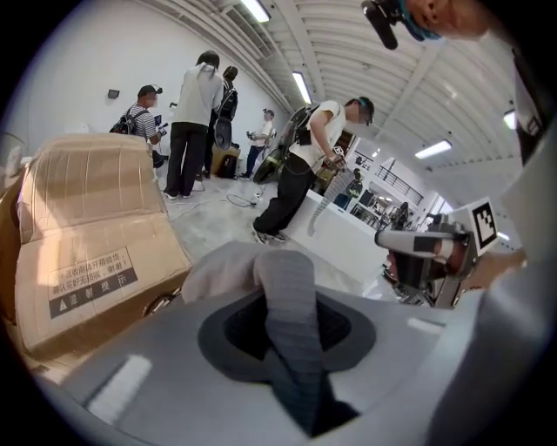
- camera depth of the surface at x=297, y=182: 101.0 centimetres.
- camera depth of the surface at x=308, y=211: 142.7 centimetres.
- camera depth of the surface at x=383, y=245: 15.0 centimetres.
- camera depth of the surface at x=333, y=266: 146.7 centimetres.
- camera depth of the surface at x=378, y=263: 126.9 centimetres.
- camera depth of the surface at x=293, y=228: 154.9 centimetres.
